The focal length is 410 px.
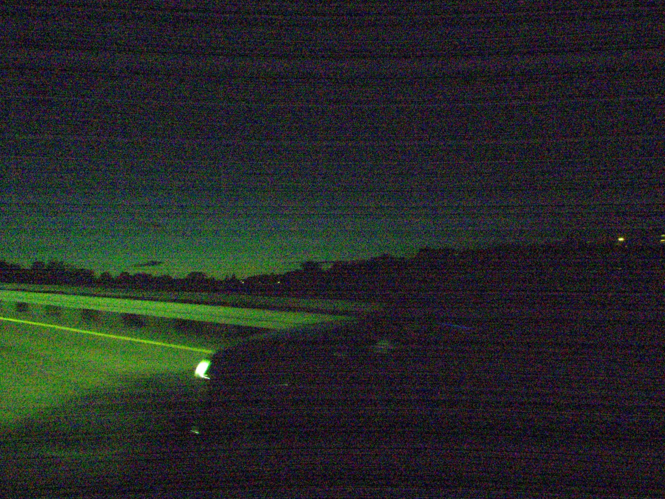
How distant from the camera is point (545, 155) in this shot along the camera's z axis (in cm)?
504

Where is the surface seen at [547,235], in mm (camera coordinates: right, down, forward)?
(2835, -175, 5245)

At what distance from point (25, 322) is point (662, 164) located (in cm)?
1268

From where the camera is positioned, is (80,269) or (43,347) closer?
(43,347)

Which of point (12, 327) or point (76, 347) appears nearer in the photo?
point (76, 347)

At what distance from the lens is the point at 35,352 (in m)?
7.10

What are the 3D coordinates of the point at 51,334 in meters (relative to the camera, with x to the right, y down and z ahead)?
(-5.84, 1.72, 8.74)

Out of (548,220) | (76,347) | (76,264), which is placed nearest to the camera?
(548,220)

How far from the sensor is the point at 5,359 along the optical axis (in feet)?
21.6

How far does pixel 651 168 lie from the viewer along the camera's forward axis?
6.06 ft

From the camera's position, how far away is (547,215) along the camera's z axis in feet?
16.9

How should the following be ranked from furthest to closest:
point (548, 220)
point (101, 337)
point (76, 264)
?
point (76, 264), point (101, 337), point (548, 220)

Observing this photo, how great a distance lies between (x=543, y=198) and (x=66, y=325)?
10.4 metres

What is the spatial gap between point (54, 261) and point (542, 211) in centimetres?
8061

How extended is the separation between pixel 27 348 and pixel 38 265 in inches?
2902

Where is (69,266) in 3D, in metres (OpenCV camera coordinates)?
(-44.37, 2.82, 71.05)

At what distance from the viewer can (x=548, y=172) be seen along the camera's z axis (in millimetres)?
5061

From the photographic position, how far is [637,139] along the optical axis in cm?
179

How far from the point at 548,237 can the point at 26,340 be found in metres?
9.36

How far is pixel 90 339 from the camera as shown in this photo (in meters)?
8.10

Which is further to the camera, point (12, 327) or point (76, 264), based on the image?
point (76, 264)

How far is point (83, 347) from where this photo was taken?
24.6ft

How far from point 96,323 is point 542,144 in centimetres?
1044
